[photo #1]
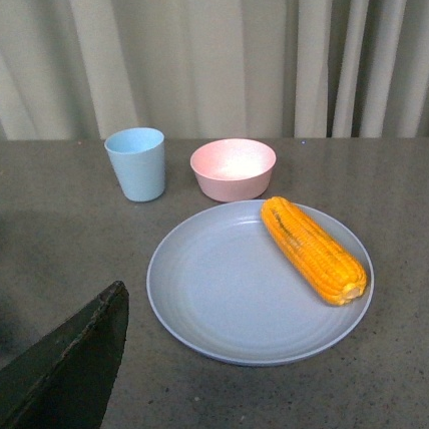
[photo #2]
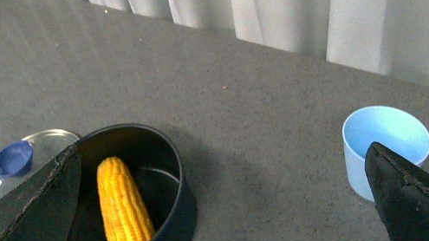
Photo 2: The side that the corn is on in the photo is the left.
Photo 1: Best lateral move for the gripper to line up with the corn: right.
